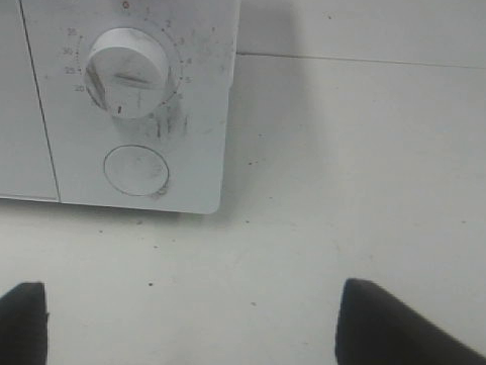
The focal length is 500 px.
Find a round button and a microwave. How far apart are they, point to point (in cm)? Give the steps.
Round button: pixel (135, 170), depth ~ 27.4 cm
Microwave: pixel (66, 83), depth ~ 24.3 cm
Offset across the image ~ 5.0 cm
Depth offset = 27.4 - 24.3 = 3.1 cm
Total distance = sqrt(offset across the image**2 + depth offset**2) = sqrt(5.0**2 + 3.1**2) = 5.9 cm
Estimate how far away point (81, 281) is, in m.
0.274
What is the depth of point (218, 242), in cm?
29.9
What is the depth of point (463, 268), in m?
0.289
